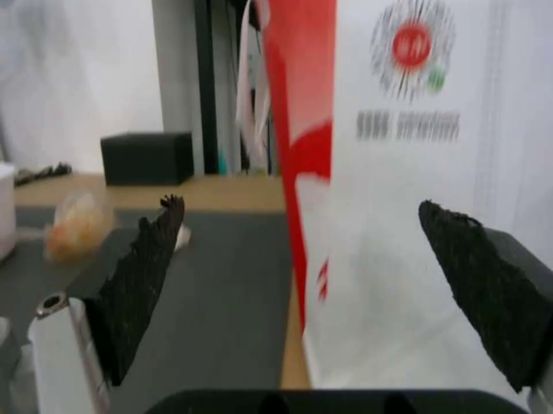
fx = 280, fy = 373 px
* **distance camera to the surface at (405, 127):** 17 cm.
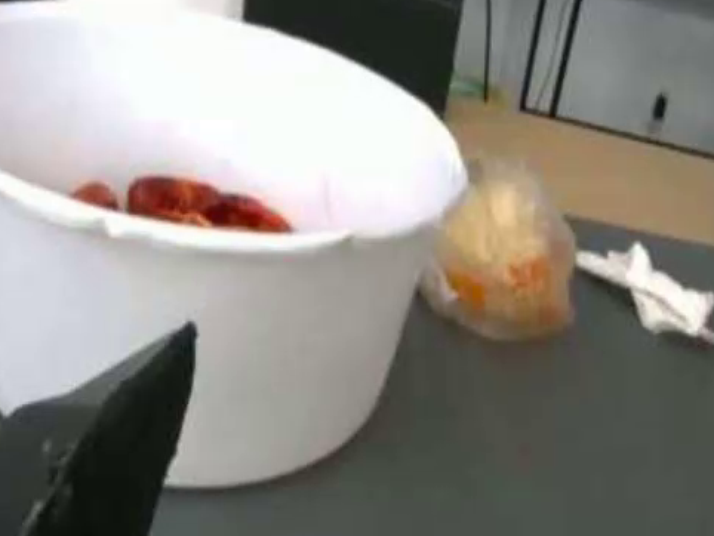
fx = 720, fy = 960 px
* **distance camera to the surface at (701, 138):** 326 cm.
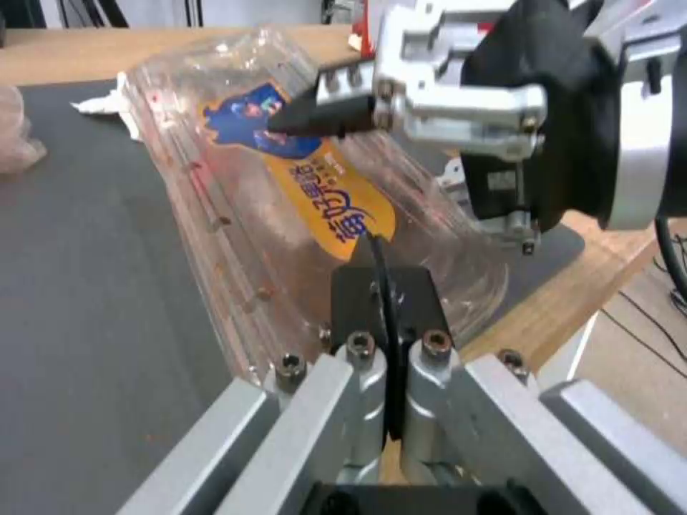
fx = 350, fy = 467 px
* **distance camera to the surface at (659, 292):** 146 cm.
